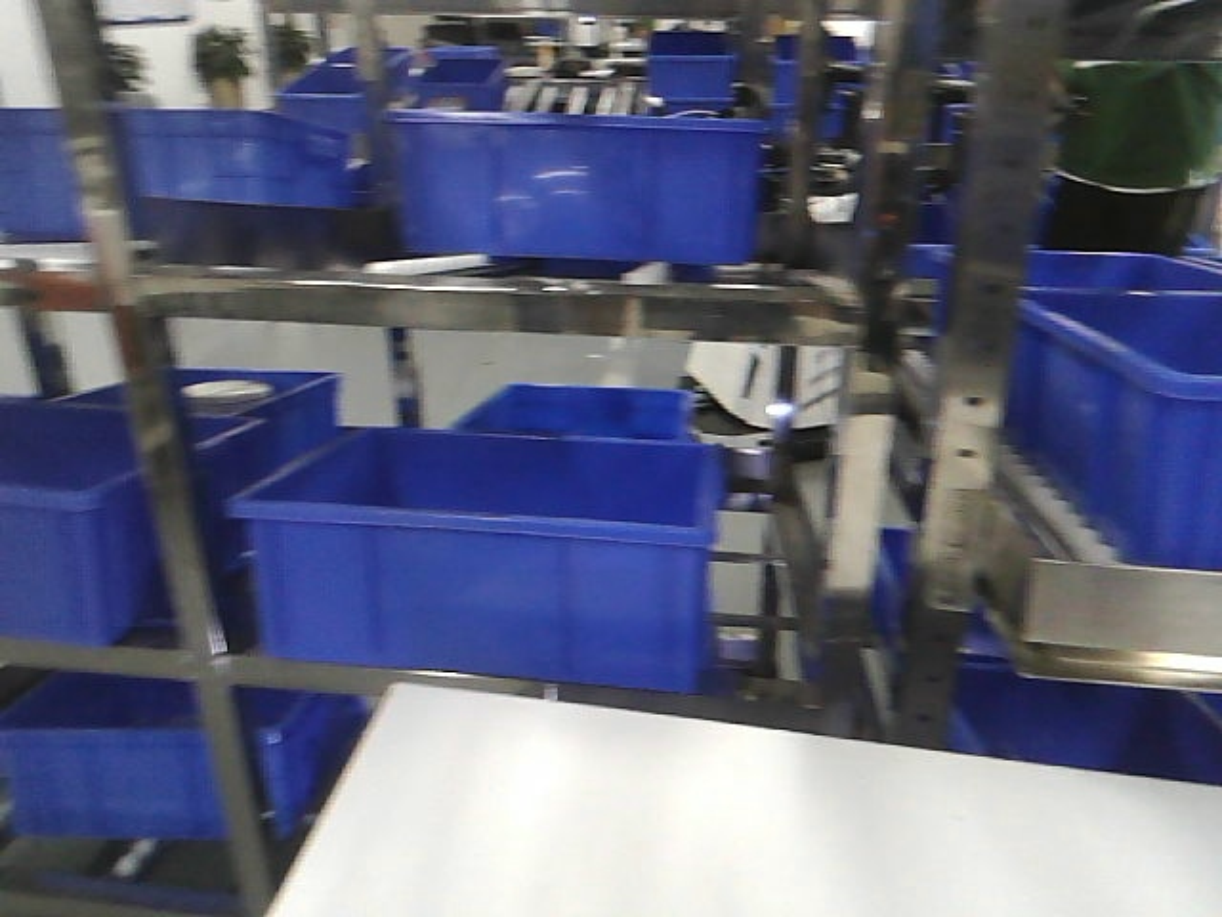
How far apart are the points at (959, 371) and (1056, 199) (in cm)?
244.9
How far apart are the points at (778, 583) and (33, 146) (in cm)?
112.6
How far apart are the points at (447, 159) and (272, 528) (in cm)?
52.2
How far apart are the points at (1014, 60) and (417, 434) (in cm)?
80.2
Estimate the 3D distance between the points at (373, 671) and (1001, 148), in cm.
73.9
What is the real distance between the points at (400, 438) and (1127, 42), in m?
1.164
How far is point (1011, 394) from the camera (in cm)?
101.0
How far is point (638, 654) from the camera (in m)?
0.903
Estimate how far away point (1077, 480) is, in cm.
82.2
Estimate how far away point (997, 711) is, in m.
1.339
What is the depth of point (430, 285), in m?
0.800
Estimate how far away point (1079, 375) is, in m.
0.810
